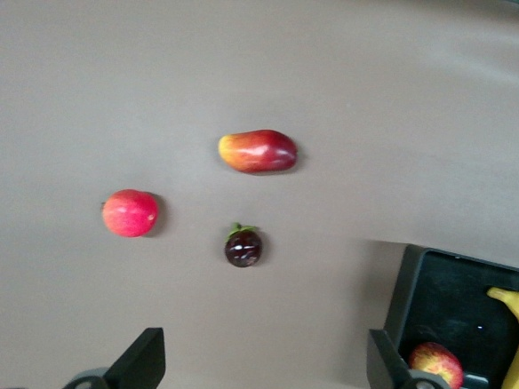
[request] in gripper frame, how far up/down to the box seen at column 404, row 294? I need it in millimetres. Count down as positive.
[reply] +76
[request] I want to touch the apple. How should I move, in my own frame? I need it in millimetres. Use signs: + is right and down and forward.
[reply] [+230, +186, +327]
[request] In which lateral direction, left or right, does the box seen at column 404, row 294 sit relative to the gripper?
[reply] right
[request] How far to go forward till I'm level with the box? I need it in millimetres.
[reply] 319
